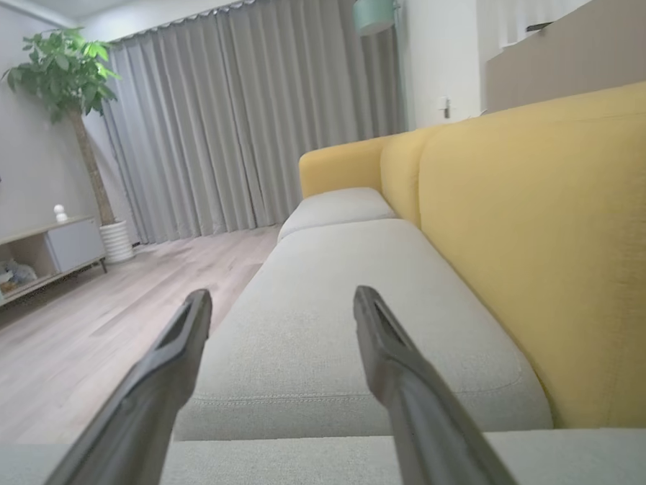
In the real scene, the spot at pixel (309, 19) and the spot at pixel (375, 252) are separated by 2.91m, point to point.
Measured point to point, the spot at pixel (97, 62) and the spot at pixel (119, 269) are 1.69m apart.
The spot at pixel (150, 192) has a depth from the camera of 3.59m.
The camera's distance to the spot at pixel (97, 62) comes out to 2.75m.
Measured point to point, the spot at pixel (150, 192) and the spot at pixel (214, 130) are 0.95m apart.
